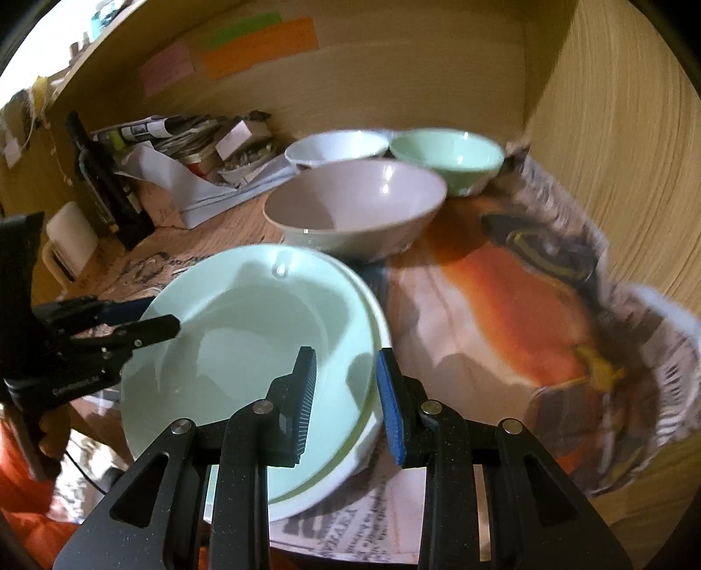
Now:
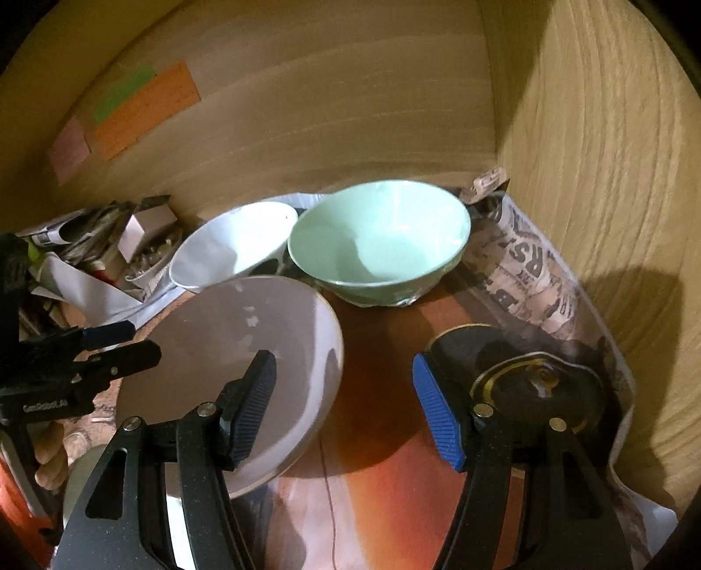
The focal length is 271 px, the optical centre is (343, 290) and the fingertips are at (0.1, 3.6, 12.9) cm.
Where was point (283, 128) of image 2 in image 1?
[378, 82]
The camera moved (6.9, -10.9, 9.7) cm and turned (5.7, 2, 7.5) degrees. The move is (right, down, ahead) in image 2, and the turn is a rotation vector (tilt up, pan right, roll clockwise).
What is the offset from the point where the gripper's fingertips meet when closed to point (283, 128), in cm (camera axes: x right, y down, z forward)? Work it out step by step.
Match in image 1: (378, 82)
Lens distortion: too large to triangulate
Depth ~ 25.2 cm
Right of the camera ~ -6.5 cm
Down from the camera ~ -17.7 cm
From the fingertips = (right, down, depth) - fingertips = (-6.5, -17.7, 25.2) - (0.1, 3.6, 12.9) = (-6.6, -21.3, 12.3) cm
Is that point where the fingertips would close? no
